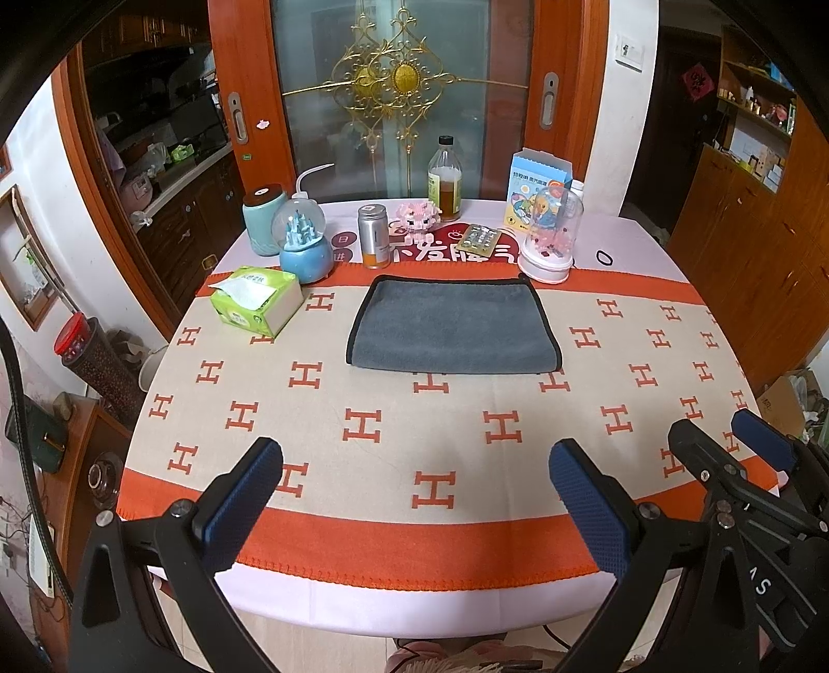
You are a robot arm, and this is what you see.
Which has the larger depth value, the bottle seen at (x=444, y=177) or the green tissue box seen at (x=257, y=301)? The bottle.
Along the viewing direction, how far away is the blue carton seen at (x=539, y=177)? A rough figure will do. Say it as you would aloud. Five hundred forty-six millimetres.
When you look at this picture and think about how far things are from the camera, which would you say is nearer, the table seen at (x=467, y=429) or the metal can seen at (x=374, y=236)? The table.
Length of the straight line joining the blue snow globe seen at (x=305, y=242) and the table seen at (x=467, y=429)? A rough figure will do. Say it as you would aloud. Four hundred four millimetres.
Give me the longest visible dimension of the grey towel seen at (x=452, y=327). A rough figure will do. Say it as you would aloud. Two hundred ninety-eight millimetres.
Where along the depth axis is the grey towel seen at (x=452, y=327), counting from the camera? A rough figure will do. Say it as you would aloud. Four hundred seventy millimetres.
